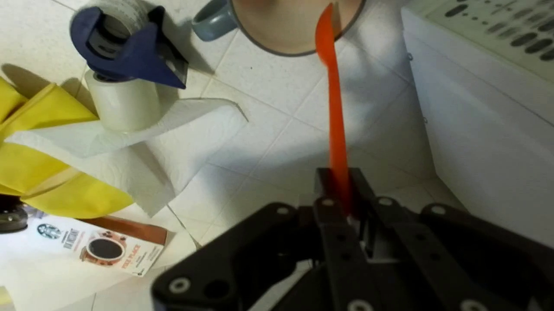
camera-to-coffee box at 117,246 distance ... 0.439 m
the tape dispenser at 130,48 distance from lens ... 0.252 m
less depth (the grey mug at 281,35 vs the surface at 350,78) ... the grey mug at 281,35
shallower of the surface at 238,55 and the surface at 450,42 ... the surface at 450,42
